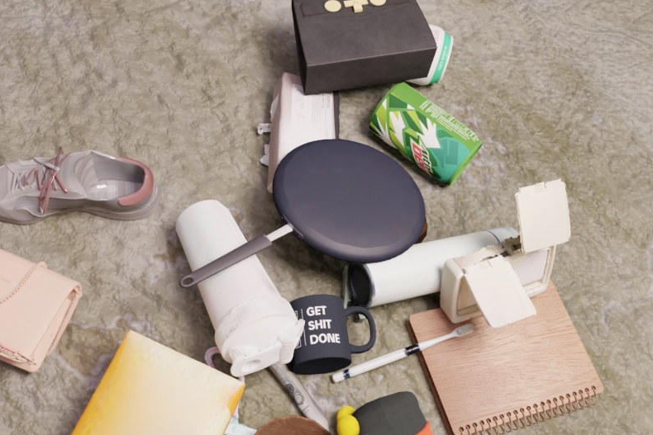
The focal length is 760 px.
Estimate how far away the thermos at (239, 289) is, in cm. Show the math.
Edge pixels: (193, 204), (286, 363)
Physical size across the view ≈ 21.9 cm
Size in pixels = sqrt((286 - 193)^2 + (363 - 204)^2) = 184 px
Depth = focal length * physical size / size in pixels = 760 * 21.9 / 184 = 90.5 cm
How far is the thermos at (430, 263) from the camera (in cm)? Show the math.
Edge pixels: (348, 278), (516, 236)
Physical size across the view ≈ 22.1 cm
Size in pixels = sqrt((516 - 348)^2 + (278 - 236)^2) = 173 px
Depth = focal length * physical size / size in pixels = 760 * 22.1 / 173 = 97.1 cm
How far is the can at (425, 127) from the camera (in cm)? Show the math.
Edge pixels: (379, 100), (467, 165)
Physical size across the view ≈ 15.2 cm
Size in pixels = sqrt((467 - 379)^2 + (165 - 100)^2) = 109 px
Depth = focal length * physical size / size in pixels = 760 * 15.2 / 109 = 106.0 cm
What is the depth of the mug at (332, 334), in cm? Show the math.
Edge pixels: (300, 338), (376, 337)
Physical size across the view ≈ 9.1 cm
Size in pixels = sqrt((376 - 300)^2 + (338 - 337)^2) = 76 px
Depth = focal length * physical size / size in pixels = 760 * 9.1 / 76 = 91.0 cm
